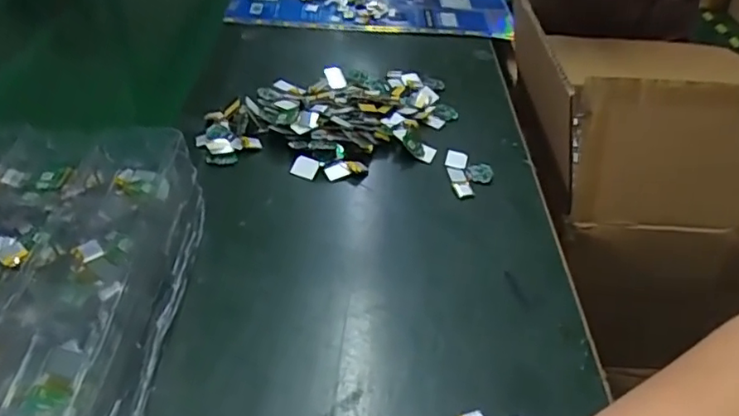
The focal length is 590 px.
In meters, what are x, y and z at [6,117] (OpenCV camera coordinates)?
(-0.916, -0.229, 1.498)

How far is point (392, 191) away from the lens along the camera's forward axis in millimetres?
510

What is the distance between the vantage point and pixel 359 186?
514 mm

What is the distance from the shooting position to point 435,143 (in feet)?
1.846

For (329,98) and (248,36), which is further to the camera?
(248,36)

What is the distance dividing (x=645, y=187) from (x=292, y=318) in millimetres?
348

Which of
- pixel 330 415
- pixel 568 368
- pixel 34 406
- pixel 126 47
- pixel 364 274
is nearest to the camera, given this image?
pixel 34 406

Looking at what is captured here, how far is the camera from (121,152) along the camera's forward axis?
43.6 centimetres

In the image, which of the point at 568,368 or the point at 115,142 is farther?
the point at 115,142

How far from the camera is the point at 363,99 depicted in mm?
585

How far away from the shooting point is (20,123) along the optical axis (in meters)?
1.511

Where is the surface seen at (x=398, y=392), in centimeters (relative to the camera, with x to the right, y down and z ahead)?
(1.8, 11.1, 35.7)

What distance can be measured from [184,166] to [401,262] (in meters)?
0.174

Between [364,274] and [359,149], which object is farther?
[359,149]

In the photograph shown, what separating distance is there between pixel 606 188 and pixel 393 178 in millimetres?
196

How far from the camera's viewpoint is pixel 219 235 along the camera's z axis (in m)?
0.452

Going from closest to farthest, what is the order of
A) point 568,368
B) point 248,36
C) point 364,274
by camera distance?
point 568,368, point 364,274, point 248,36

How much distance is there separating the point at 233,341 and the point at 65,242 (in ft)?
0.395

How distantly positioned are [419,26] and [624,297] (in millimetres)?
419

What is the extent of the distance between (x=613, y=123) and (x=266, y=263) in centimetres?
31.8

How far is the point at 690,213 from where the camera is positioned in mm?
551

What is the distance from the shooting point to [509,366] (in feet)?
1.243

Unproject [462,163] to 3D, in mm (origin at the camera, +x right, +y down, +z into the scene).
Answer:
(85, -41, 544)
